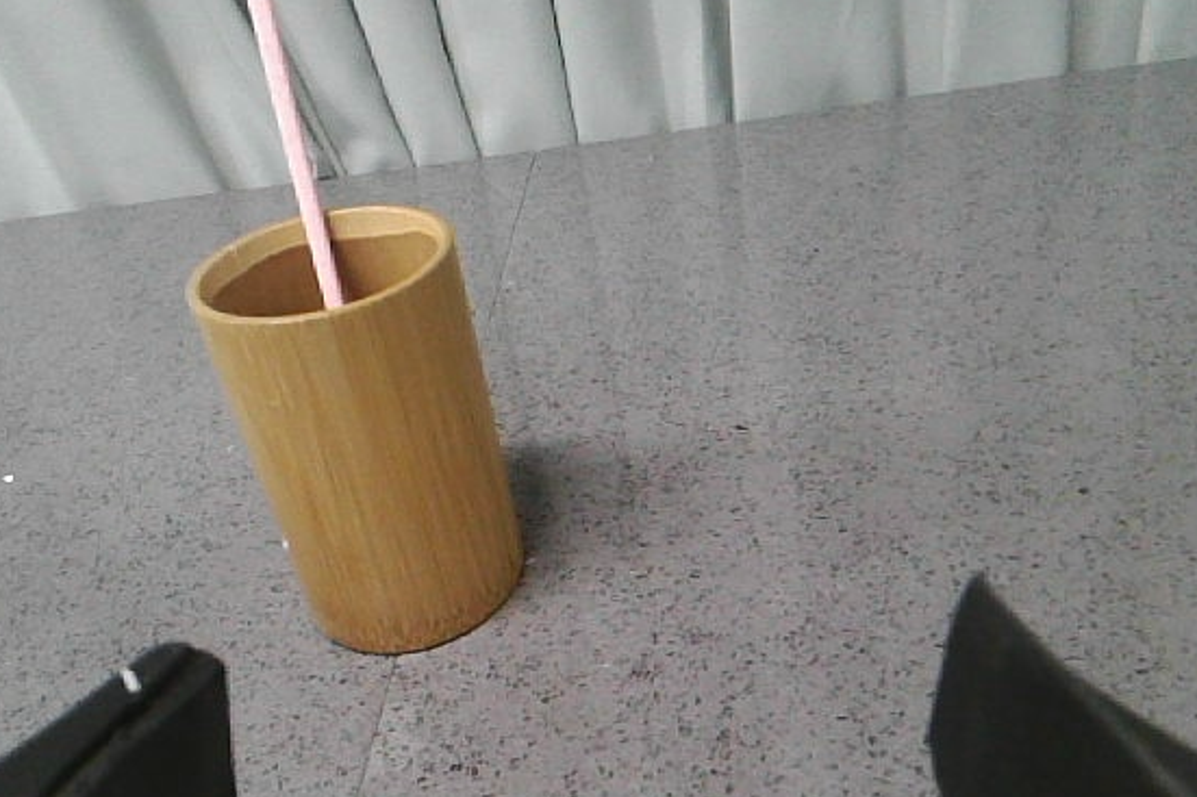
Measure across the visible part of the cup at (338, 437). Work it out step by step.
Actual size ≈ 7.5 cm
Edge pixels: (253, 456), (488, 405)
Apparent size = √((488 - 253)² + (456 - 405)²) = 240 px
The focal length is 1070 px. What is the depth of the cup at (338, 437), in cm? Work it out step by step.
Depth = focal length · actual size / apparent size = 1070 · 7.5 / 240 = 33.4 cm
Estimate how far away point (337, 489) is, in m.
0.33
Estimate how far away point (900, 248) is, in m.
0.55
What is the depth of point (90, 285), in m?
0.69
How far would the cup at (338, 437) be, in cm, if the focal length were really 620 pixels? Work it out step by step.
Depth = focal length · actual size / apparent size = 620 · 7.5 / 240 = 19.4 cm
